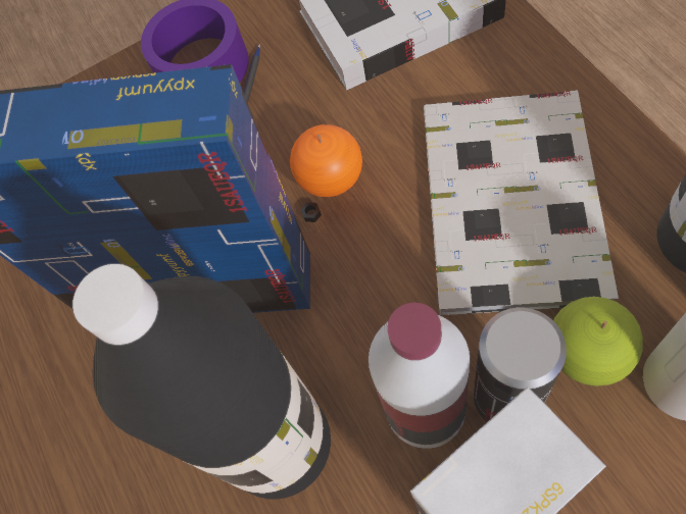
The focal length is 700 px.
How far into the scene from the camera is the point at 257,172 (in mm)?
451

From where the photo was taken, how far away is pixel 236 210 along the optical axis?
45.3 centimetres

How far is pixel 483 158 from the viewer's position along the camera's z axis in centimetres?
63.5

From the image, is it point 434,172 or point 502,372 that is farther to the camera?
point 434,172

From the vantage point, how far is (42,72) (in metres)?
1.993

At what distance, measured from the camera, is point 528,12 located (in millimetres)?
718

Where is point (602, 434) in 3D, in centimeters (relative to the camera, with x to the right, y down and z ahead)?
(19.7, 13.5, 53.4)

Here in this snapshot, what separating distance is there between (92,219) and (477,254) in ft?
1.015

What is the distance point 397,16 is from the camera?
70.0 centimetres

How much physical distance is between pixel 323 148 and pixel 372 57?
13.3 centimetres

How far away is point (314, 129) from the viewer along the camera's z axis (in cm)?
62.4

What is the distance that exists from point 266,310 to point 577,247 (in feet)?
0.879

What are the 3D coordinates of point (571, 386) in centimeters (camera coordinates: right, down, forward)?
(17.9, 10.1, 55.3)

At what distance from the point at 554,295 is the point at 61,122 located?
0.388 metres

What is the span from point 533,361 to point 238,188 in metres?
0.209

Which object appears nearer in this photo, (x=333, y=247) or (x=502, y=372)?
(x=502, y=372)

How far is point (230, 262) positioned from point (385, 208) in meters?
0.179

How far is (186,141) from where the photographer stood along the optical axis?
1.268 feet

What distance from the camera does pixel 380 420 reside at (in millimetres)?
562

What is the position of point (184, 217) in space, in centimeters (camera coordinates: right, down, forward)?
(-10.3, -2.6, 46.0)
